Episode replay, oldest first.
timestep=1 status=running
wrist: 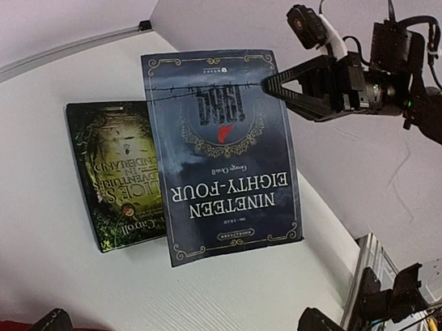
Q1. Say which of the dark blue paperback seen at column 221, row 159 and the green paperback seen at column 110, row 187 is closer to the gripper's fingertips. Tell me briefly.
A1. Should be the dark blue paperback.

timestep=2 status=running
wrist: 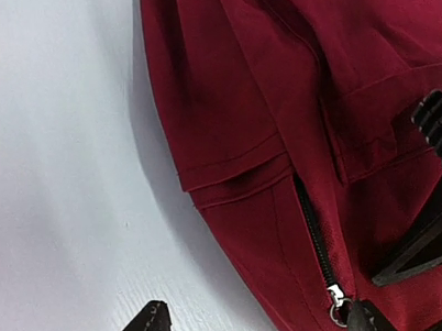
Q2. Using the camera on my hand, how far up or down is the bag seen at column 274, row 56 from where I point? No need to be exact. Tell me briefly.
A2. A correction of 4 centimetres up.

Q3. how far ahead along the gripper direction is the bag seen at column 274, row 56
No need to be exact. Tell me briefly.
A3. 11 centimetres forward.

